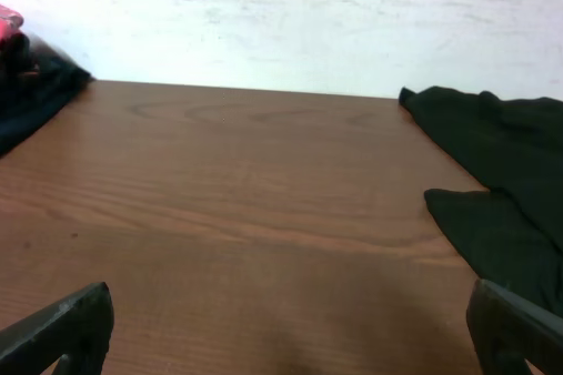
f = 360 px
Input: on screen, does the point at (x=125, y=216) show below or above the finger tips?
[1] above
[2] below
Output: 1
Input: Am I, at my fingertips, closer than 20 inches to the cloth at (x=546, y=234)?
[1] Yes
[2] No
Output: 1
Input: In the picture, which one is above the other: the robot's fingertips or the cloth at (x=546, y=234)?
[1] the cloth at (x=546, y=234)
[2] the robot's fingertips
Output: 1
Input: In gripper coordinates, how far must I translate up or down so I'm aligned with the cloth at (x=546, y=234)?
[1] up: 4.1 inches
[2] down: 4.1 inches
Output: 2
